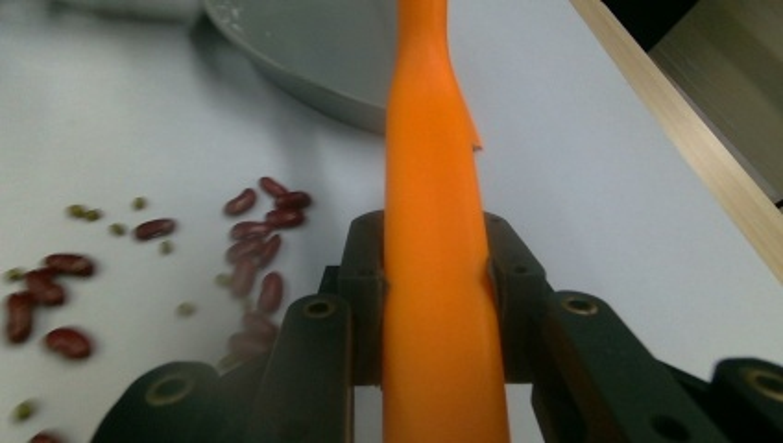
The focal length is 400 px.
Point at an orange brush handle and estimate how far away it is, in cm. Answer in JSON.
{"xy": [444, 394], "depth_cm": 6.8}
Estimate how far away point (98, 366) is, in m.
0.127
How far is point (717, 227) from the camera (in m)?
0.246
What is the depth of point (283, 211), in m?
0.174
